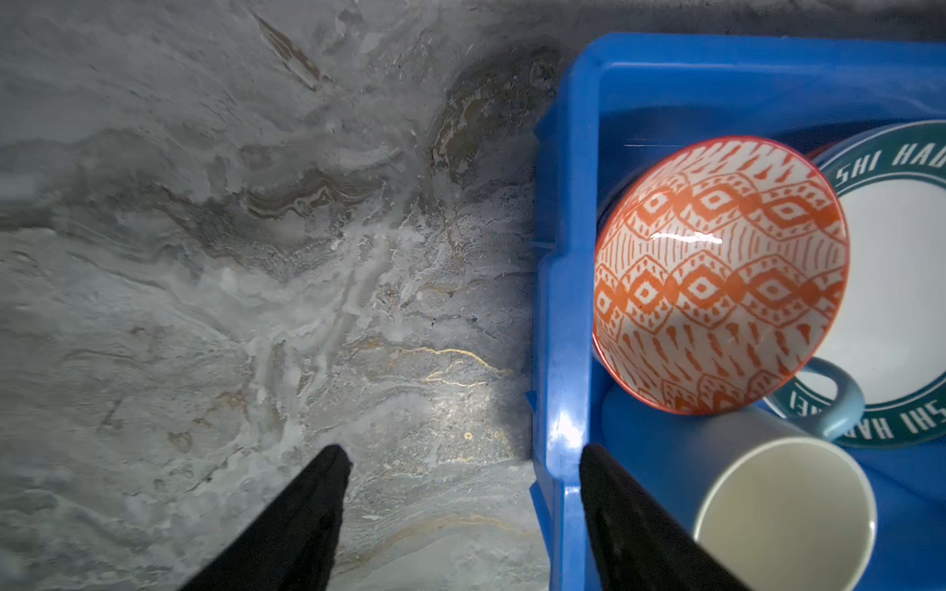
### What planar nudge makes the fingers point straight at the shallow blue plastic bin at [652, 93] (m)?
0.088m right; 0.090m up.

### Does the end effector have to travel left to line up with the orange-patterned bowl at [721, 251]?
No.

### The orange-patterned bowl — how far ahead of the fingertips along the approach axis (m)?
0.109m.

